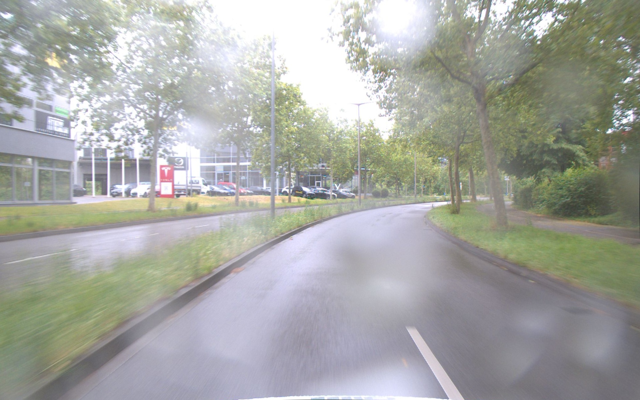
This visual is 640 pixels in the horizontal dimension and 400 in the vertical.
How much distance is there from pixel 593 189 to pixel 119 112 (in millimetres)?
25965

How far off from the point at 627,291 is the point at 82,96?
87.7 ft

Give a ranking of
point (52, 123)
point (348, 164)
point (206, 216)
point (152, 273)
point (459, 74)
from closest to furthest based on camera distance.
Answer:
1. point (152, 273)
2. point (459, 74)
3. point (206, 216)
4. point (52, 123)
5. point (348, 164)

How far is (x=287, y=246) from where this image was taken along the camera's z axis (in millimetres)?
16939

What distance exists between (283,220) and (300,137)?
1478 inches

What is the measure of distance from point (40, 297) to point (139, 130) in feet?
94.8

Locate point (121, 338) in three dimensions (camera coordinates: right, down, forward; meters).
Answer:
(-2.02, 1.34, 5.35)

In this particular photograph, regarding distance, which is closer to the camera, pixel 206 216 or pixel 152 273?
pixel 152 273

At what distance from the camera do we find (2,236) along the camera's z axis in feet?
53.6

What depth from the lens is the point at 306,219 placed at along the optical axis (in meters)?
25.7

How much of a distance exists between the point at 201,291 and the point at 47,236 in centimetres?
1246

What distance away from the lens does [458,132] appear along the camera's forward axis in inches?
1406

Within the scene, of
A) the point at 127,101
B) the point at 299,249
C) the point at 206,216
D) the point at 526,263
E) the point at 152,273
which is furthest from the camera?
the point at 206,216

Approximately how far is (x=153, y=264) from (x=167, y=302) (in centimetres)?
245

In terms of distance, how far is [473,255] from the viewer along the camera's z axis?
52.9ft

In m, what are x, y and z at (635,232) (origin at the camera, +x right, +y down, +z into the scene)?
(11.91, 1.32, 20.66)

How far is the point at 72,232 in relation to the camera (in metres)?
19.9

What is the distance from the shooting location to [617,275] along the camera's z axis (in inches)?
366

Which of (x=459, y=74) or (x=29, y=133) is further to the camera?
(x=29, y=133)

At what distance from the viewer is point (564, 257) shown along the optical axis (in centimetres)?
1143

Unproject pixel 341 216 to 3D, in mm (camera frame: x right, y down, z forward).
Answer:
(1143, 1355, 38615)

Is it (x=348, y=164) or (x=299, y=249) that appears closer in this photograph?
(x=299, y=249)

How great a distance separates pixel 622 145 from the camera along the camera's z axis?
2708 centimetres
